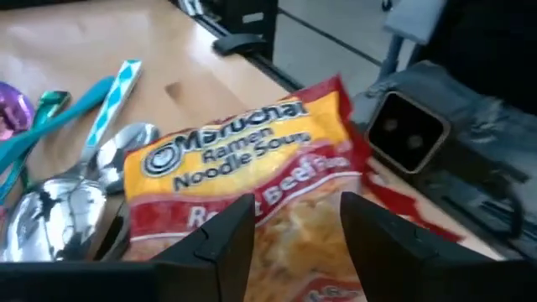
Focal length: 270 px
How far must I translate sideways so my jaws align with the packet @ (284, 152)?
Answer:
0.004 meters left
how far forward must the claw go to be level with the packet @ (284, 152)
1. 0.040 meters
2. 0.022 meters
Answer:
2. 0.022 meters
